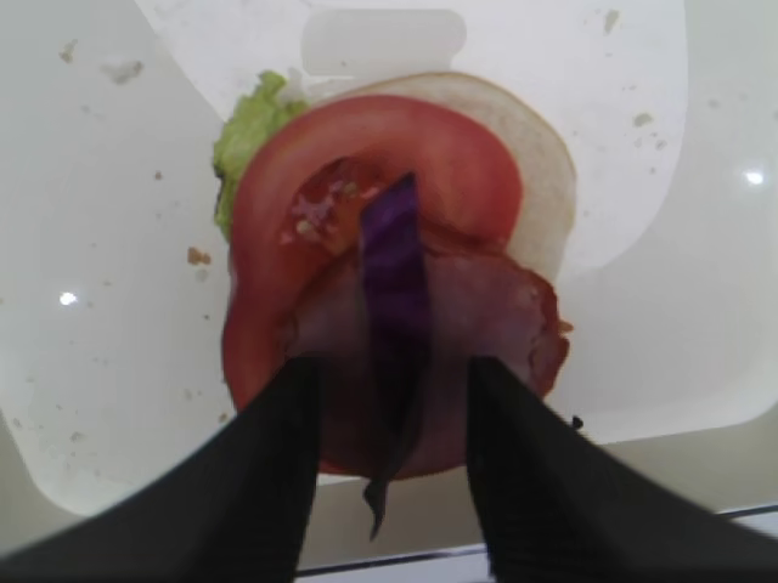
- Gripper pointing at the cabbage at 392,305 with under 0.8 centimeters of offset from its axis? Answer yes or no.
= no
